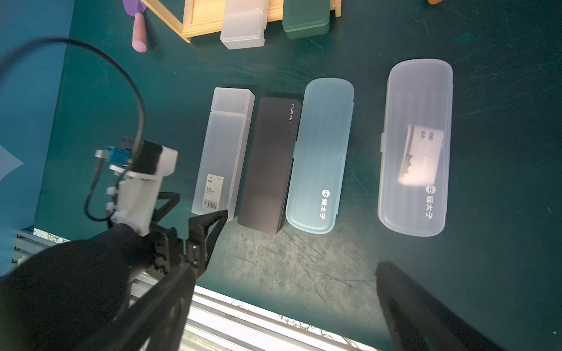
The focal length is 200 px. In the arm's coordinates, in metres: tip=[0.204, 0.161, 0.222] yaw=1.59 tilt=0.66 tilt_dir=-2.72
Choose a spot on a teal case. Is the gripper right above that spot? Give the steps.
Teal case: at (320, 146)
Spot straight below the gripper: (321, 225)
Error right in the picture: about 0.000 m
Error up in the picture: about 0.107 m
Picture right, in the arm's axes = (cos(yaw), sin(yaw)) = (cos(1.59), sin(1.59)) = (-0.019, 1.000)
Picture up, in the arm's axes = (-sin(yaw), cos(yaw)) = (-1.000, -0.019)
Move = error right * picture right + error up * picture up = 0.000 * (-0.019, 1.000) + 0.107 * (-1.000, -0.019) = (-0.107, -0.002) m
Goal = tip + move = (0.204, 0.161) + (-0.107, -0.002) = (0.097, 0.159) m
Distance to move = sqrt((-0.107)^2 + (-0.002)^2) = 0.107 m
Lined up (within 0.02 m)? 0.107 >= 0.02, so no
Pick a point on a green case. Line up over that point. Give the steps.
Green case: at (305, 13)
Spot straight below the gripper: (321, 225)
Error right in the picture: about -0.015 m
Error up in the picture: about 0.288 m
Picture right, in the arm's axes = (cos(yaw), sin(yaw)) = (cos(1.59), sin(1.59)) = (-0.019, 1.000)
Picture up, in the arm's axes = (-sin(yaw), cos(yaw)) = (-1.000, -0.019)
Move = error right * picture right + error up * picture up = -0.015 * (-0.019, 1.000) + 0.288 * (-1.000, -0.019) = (-0.288, -0.020) m
Goal = tip + move = (0.204, 0.161) + (-0.288, -0.020) = (-0.084, 0.141) m
Distance to move = sqrt((-0.288)^2 + (-0.020)^2) = 0.289 m
Lined up before moving (within 0.02 m)? 0.289 >= 0.02, so no
